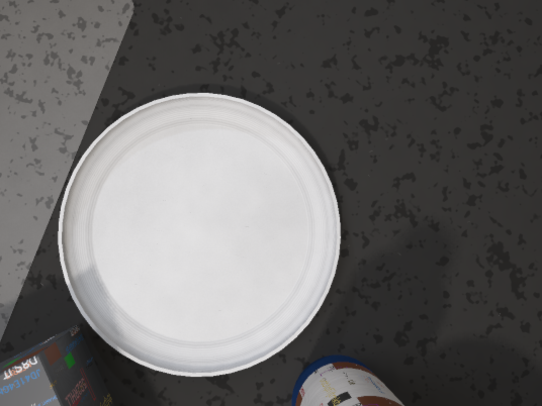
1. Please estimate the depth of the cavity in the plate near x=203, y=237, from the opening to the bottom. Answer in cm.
approx. 1 cm
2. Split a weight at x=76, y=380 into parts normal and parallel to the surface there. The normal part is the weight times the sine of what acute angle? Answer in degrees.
approx. 0 deg
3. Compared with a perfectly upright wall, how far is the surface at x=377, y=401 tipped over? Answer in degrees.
approx. 0 deg
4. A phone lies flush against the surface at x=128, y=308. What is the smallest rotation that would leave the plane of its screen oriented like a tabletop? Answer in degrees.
approx. 2 deg
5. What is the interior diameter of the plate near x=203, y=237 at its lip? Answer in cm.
approx. 16 cm
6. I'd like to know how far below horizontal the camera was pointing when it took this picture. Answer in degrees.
approx. 84 deg
